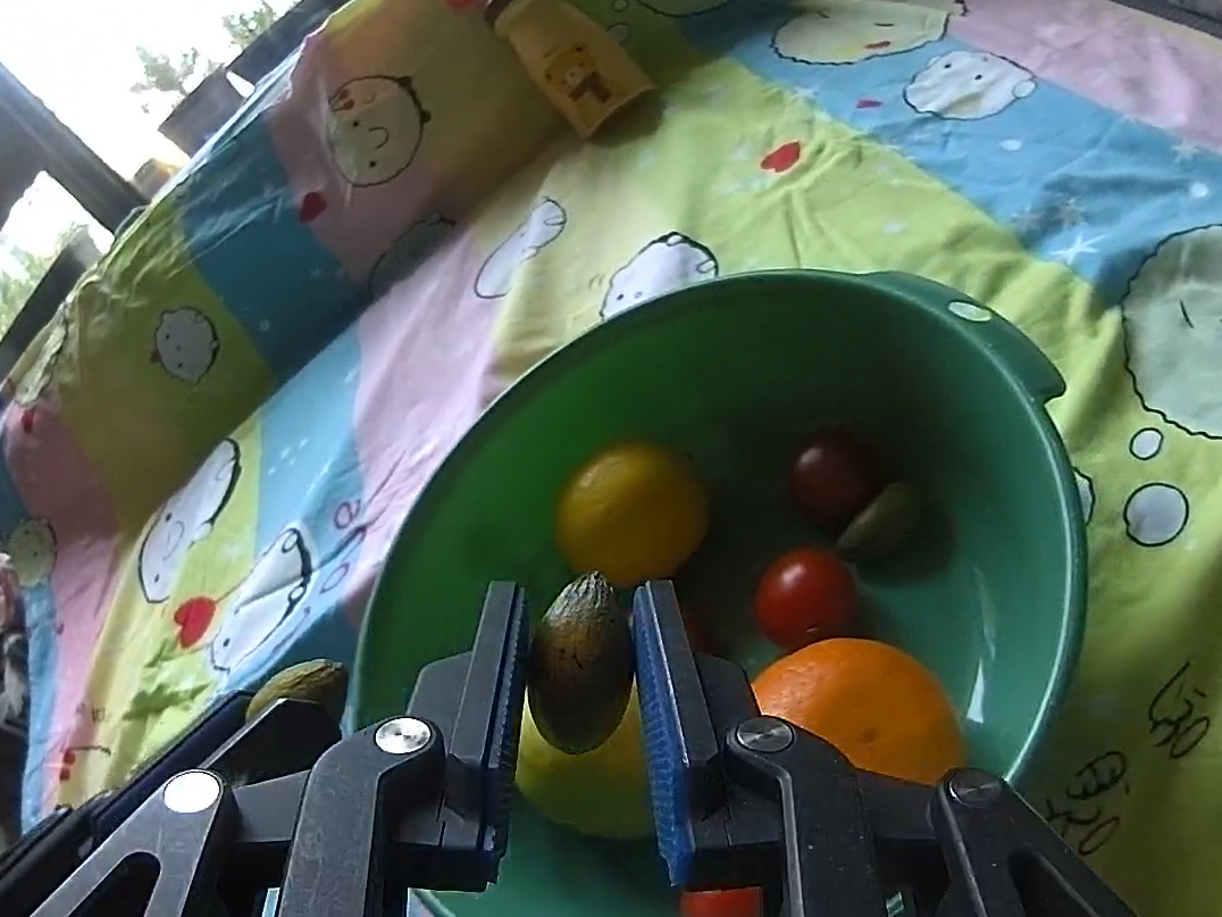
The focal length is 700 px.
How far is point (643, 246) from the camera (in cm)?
36.7
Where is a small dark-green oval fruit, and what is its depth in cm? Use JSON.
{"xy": [580, 675], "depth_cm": 10.7}
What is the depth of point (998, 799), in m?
0.061
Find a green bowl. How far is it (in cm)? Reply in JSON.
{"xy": [1029, 552], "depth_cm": 14.3}
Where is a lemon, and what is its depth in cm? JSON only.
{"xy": [633, 505], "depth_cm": 22.2}
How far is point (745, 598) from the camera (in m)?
0.225
